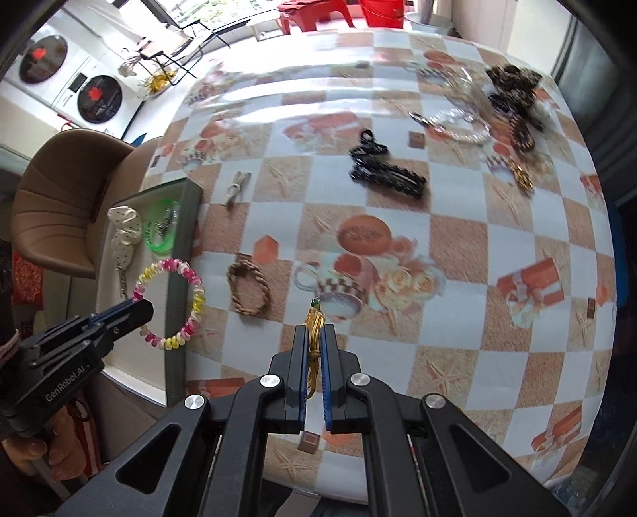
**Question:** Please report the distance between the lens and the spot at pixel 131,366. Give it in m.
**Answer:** 0.288 m

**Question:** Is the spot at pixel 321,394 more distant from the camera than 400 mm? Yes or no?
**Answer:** no

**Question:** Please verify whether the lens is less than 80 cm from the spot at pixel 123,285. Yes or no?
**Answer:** yes

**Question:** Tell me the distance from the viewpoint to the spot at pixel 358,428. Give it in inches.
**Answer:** 2.4 in

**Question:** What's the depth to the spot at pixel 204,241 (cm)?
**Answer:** 28.8 cm

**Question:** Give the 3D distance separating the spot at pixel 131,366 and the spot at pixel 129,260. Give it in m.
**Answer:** 0.168 m

